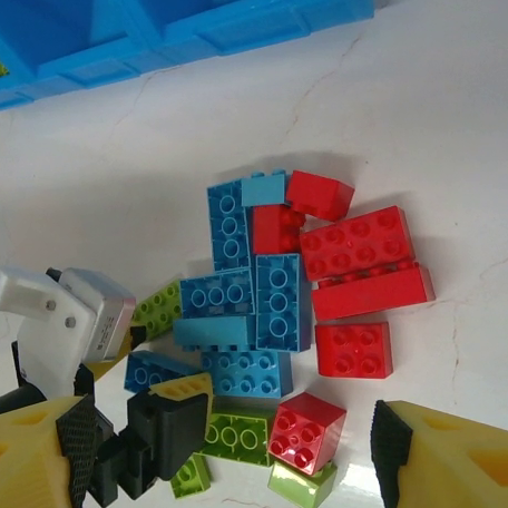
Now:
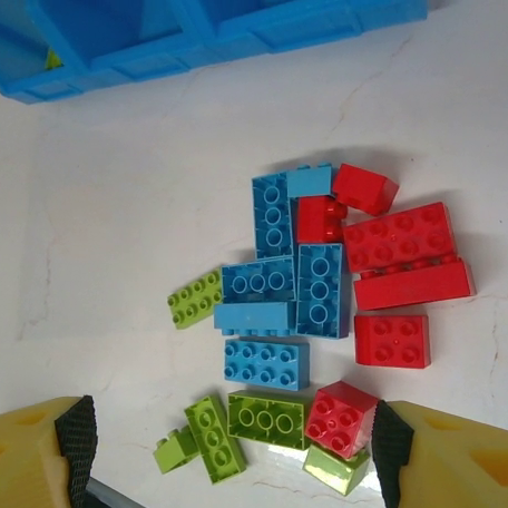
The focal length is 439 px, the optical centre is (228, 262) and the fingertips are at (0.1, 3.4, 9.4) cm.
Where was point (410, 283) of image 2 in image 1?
[368, 290]
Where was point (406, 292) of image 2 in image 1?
[364, 300]
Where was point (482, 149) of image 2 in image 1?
[435, 150]
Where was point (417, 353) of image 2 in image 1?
[377, 363]
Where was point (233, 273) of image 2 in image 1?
[192, 286]
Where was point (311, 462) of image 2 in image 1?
[276, 479]
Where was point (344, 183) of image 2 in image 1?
[298, 190]
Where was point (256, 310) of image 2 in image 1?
[216, 325]
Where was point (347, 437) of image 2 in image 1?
[309, 453]
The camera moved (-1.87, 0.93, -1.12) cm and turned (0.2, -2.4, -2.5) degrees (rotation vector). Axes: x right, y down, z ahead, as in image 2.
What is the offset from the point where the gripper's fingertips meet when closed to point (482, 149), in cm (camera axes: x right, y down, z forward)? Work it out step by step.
In image 1: (435, 150)
Lens distortion: small, but the parallax is too slight for a reliable depth
Depth by eye ≈ 26.6 cm
Right of the camera ≈ 15.6 cm
Down from the camera ≈ -6.9 cm
From the fingertips = (right, down, depth) - fingertips = (15.6, -6.9, 26.6) - (0.1, 3.4, 9.4) = (15.5, -10.3, 17.2) cm
Between the fingers? no
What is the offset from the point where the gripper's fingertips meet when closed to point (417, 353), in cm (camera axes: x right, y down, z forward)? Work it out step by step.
In image 1: (377, 363)
Lens distortion: small
With the camera's turn undone = (377, 363) rotated by (-0.2, 2.4, 2.5) degrees = (393, 373)
Parallax in x = 393 - 417 = -24 px
Pixels from centre = 393 - 228 = 165 px
Depth = (focal length * move right - pixels from centre * move ahead) / parallax = (439 * (-1.87) - 165 * (-1.12)) / (-24) = (-820.93 - (-184.8)) / (-24) = -636.13 / (-24) = 26.5 cm
Right of the camera = (x - centre x) * depth / focal length = (417 - 228) * 26.5 / 439 = 11.4 cm
Down from the camera = (y - centre y) * depth / focal length = (353 - 262) * 26.5 / 439 = 5.5 cm
From the fingertips = (right, down, depth) - fingertips = (11.4, 5.5, 26.5) - (0.1, 3.4, 9.4) = (11.3, 2.1, 17.1) cm
Between the fingers? no
